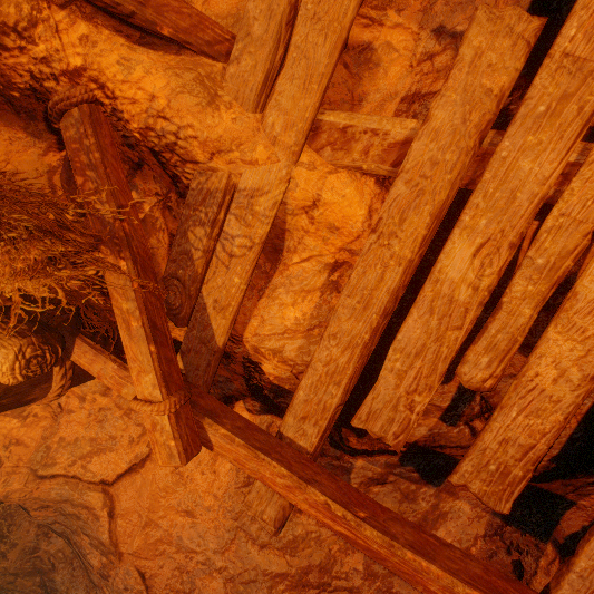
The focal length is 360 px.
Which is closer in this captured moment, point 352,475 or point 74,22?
point 74,22

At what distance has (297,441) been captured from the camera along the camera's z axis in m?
1.88

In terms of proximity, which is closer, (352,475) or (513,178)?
(513,178)

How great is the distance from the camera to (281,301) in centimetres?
201

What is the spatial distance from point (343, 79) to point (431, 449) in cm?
210

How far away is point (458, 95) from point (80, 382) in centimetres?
267

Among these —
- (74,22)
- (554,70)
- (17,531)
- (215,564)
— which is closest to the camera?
(554,70)

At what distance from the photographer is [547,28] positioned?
1585 mm

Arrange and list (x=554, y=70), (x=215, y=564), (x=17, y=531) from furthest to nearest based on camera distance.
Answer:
(x=17, y=531) → (x=215, y=564) → (x=554, y=70)

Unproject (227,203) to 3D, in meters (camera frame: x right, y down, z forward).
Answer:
(-0.37, -0.49, 1.85)

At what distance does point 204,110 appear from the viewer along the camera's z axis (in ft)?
5.39

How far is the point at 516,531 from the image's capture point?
2224 millimetres

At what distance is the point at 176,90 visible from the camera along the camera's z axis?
5.36 ft

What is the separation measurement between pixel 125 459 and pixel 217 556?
37.5 inches

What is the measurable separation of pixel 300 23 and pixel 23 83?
1.33m

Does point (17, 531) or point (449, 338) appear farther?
point (17, 531)

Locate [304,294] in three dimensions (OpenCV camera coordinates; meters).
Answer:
(0.04, -0.01, 1.98)

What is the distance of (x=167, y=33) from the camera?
1648mm

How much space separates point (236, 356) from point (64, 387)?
1.08 m

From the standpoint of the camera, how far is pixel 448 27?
1649 mm

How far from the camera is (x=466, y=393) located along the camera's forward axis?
6.32ft

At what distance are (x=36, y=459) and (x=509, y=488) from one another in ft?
10.4

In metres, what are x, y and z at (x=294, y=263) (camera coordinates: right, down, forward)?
(-0.02, -0.19, 2.00)
